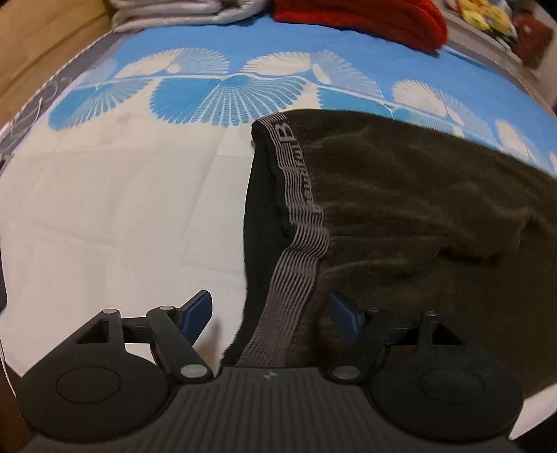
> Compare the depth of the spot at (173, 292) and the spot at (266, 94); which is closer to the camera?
the spot at (173, 292)
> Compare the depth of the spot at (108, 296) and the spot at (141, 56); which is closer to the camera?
the spot at (108, 296)
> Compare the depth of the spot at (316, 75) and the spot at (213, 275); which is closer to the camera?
the spot at (213, 275)
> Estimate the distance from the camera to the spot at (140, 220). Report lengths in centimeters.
25.4 centimetres
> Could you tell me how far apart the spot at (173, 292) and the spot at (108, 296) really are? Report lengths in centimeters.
7.2 centimetres
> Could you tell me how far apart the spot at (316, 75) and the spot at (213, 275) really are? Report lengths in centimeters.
40.0 centimetres
